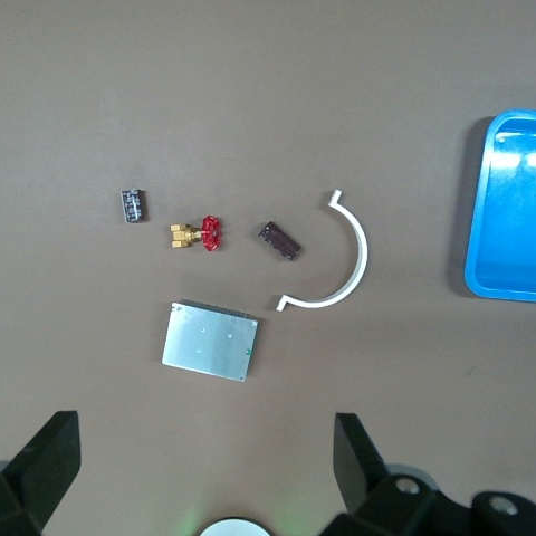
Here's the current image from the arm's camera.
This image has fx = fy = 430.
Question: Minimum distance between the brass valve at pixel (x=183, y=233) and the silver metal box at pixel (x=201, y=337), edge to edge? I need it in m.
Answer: 0.08

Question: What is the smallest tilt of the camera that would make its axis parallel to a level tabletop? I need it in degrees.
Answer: 82

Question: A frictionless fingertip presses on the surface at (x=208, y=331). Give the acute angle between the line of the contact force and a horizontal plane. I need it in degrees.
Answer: 89

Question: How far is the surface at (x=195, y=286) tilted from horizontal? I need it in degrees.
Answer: 0

